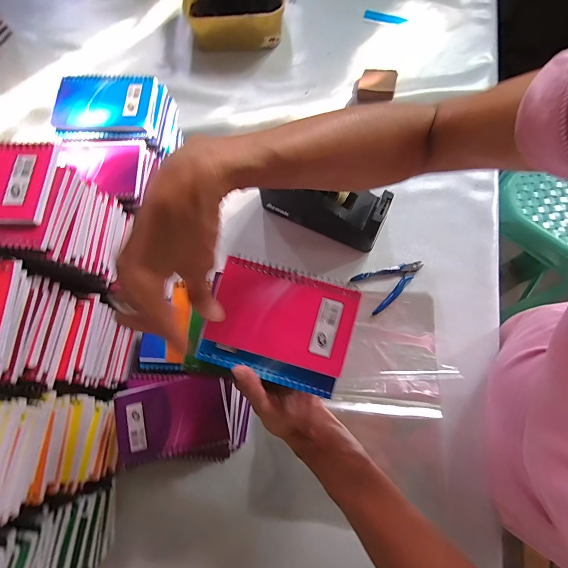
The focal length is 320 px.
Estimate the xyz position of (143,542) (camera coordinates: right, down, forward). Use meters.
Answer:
(-0.192, 0.354, 0.433)

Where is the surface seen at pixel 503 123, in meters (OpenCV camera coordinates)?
(0.164, -0.120, 0.237)

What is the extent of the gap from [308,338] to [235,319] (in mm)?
69

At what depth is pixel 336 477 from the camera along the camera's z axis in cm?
29.6

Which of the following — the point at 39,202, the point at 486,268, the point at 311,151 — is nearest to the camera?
the point at 311,151

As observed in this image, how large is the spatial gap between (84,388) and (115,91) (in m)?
0.394

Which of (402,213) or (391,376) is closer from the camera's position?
(391,376)

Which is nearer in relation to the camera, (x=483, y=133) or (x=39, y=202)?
(x=483, y=133)

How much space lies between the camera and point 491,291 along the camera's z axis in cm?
50.5

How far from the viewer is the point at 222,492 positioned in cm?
44.1

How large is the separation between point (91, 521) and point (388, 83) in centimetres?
82.8

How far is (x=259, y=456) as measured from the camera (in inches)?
18.81

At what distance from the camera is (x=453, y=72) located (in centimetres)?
62.2

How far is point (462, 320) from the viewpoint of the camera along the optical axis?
496 mm

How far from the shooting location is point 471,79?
626mm

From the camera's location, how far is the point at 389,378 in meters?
0.470

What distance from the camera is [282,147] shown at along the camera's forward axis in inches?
8.22

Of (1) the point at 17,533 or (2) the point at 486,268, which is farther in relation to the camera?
(2) the point at 486,268

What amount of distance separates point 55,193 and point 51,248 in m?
0.053

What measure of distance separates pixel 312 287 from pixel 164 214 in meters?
0.152

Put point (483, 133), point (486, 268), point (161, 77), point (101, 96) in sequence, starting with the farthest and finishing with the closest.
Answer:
point (161, 77), point (486, 268), point (101, 96), point (483, 133)

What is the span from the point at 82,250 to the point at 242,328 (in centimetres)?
18.4

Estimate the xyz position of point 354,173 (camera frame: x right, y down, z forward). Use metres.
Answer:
(0.060, -0.093, 0.267)
